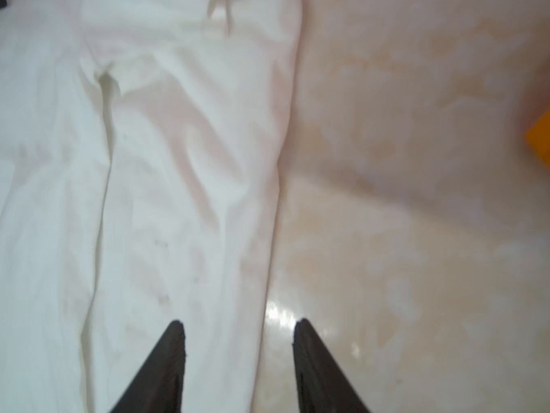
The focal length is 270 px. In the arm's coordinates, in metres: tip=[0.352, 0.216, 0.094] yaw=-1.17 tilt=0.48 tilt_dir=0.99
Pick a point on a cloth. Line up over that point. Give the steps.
Cloth: at (137, 51)
Going straight down, the gripper lands at: (269, 256)
Error right in the image: about -0.086 m
Error up in the image: about 0.122 m
Image right, in the arm's axes = (cos(yaw), sin(yaw)) = (cos(-1.17), sin(-1.17)) = (0.390, -0.921)
Image up, in the arm's axes = (-sin(yaw), cos(yaw)) = (0.921, 0.390)
Move = error right * image right + error up * image up = -0.086 * (0.390, -0.921) + 0.122 * (0.921, 0.390) = (0.079, 0.127) m
Goal = tip + move = (0.352, 0.216) + (0.079, 0.127) = (0.431, 0.343) m
Length of the move = sqrt(0.079^2 + 0.127^2) = 0.150 m
Lined up before moving (within 0.02 m)? 0.150 >= 0.02, so no
